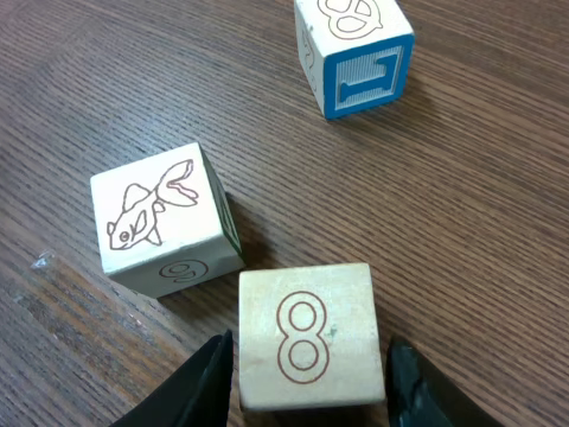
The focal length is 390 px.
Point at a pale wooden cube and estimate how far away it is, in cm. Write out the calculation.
Position in the image: (308, 332)
Opposite edges: (240, 342), (377, 332)
Apparent size = √((377 - 240)² + (342 - 332)²) = 137 px
True size ≈ 2.9 cm
Distance from the camera = focal length · true size / apparent size = 390 · 2.9 / 137 = 8.3 cm
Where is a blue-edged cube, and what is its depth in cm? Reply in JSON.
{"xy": [356, 39], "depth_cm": 11.4}
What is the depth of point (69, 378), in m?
0.110
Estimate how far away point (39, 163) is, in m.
0.140
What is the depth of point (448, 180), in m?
0.128
